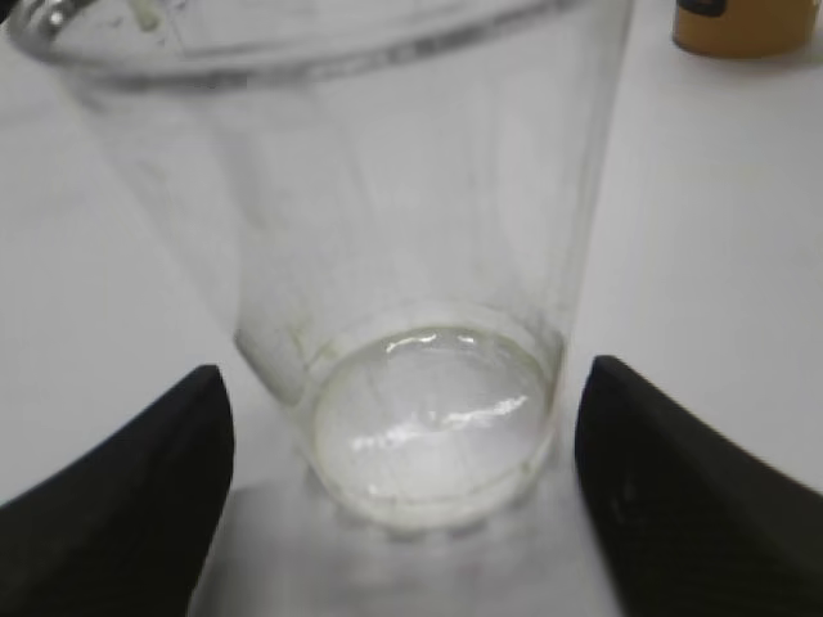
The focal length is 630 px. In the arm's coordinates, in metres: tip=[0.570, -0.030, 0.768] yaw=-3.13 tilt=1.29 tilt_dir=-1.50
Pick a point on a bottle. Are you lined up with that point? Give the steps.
Bottle: pixel (722, 28)
Where the gripper would land if it went straight down: (415, 437)
Offset right in the picture ≈ 0.119 m
Offset up in the picture ≈ 0.158 m
Picture right, in the arm's axes = (cos(yaw), sin(yaw)) = (cos(-3.13), sin(-3.13)) = (-1.000, -0.012)
Picture up, in the arm's axes = (-sin(yaw), cos(yaw)) = (0.012, -1.000)
Move = offset right × picture right + offset up × picture up = 0.119 × (-1.000, -0.012) + 0.158 × (0.012, -1.000) = (-0.117, -0.159) m
Target = tip + move = (0.570, -0.030) + (-0.117, -0.159) = (0.453, -0.189) m
Distance to move = √((-0.117)² + (-0.159)²) = 0.197 m
Lined up (within 0.02 m)? 0.197 ≥ 0.02, so no
